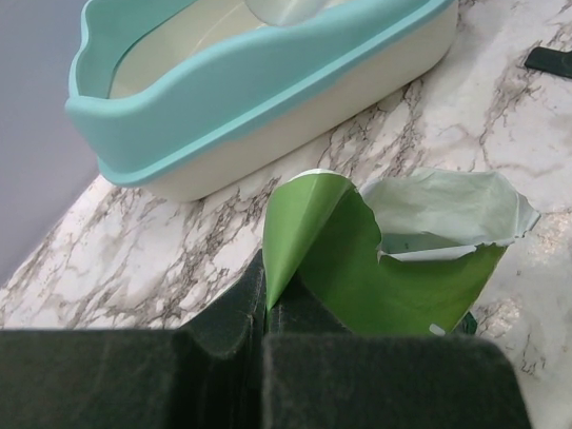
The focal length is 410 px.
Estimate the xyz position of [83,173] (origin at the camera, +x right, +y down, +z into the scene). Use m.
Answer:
(-0.331, -0.067, 0.676)

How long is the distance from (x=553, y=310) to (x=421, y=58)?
27.4cm

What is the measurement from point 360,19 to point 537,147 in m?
0.198

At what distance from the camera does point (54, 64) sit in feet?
1.909

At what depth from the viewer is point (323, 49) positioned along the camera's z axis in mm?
387

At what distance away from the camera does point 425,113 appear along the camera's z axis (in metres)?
0.435

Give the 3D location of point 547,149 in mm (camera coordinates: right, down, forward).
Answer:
(231, -58, 355)

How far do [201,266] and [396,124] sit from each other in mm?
270

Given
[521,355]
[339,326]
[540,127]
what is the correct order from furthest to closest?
[540,127] → [521,355] → [339,326]

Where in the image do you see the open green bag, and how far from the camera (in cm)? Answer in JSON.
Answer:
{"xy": [396, 267], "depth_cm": 16.1}

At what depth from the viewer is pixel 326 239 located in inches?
5.23

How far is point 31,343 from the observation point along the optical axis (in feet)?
0.113

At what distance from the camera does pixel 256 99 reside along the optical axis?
410 mm

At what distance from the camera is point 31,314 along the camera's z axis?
0.582 m

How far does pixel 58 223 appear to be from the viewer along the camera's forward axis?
2.185 ft

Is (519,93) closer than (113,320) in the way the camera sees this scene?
Yes

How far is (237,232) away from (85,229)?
0.932 ft
